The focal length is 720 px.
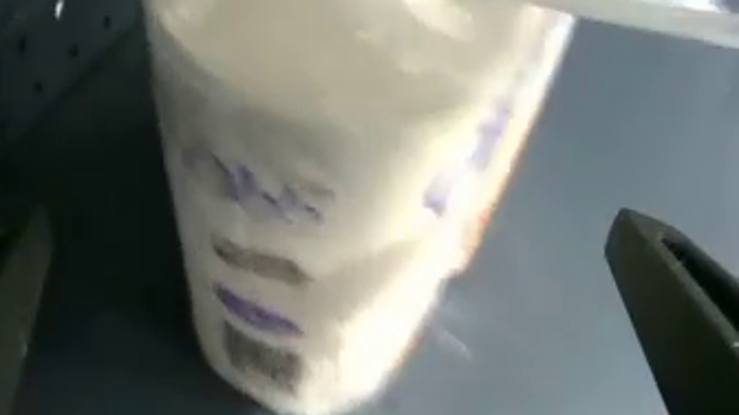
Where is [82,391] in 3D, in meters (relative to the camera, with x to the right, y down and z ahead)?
(-0.102, 0.066, 0.247)

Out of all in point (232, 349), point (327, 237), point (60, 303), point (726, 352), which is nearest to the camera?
point (726, 352)

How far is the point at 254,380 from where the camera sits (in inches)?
8.75

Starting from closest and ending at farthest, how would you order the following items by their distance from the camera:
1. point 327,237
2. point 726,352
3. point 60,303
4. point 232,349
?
1. point 726,352
2. point 327,237
3. point 232,349
4. point 60,303

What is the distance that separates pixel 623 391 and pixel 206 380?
14.3 centimetres

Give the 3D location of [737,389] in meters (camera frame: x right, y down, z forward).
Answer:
(0.045, 0.022, 0.094)

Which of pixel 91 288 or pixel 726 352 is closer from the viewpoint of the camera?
pixel 726 352

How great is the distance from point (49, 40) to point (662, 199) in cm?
25.9

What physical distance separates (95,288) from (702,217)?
0.235m

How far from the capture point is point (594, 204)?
29.9 cm

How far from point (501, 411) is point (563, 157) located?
0.114 meters

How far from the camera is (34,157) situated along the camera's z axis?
30.0 cm

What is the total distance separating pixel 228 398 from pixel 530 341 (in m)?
0.109

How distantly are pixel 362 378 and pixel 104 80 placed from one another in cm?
19.3

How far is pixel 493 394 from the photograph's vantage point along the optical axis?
25.2 centimetres

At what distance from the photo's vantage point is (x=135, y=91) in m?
0.326

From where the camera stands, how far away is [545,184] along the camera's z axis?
12.01 inches

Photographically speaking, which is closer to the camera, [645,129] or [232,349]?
[232,349]

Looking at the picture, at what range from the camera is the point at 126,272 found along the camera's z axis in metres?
0.276

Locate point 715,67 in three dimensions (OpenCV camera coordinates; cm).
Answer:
(14.8, -6.0, 34.3)

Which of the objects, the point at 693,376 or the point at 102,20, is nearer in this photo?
the point at 693,376

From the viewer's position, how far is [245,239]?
0.153 meters

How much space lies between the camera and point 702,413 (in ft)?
0.332
